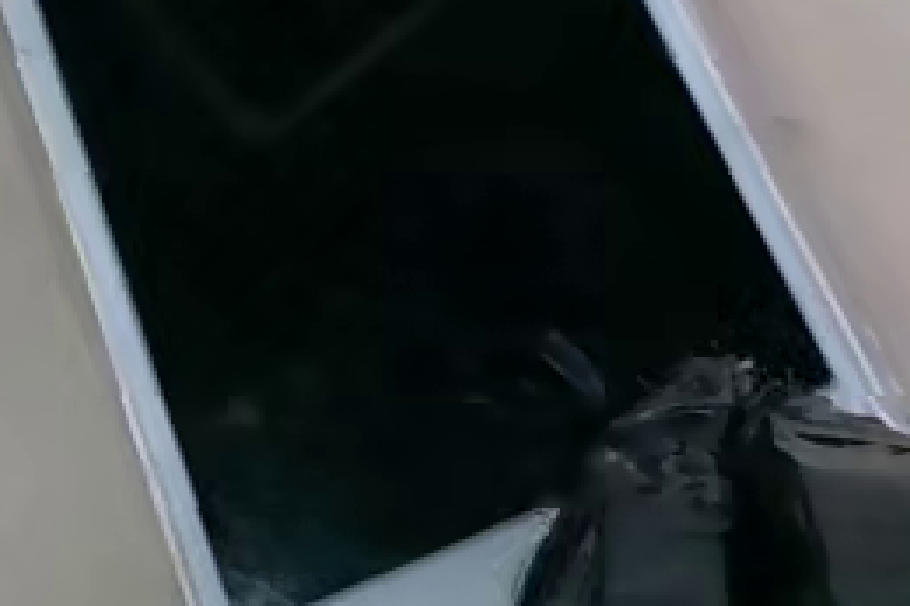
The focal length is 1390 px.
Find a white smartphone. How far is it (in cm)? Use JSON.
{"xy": [306, 33], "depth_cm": 13.3}
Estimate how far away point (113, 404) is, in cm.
12.7
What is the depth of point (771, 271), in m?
0.126
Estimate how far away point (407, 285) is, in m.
0.125
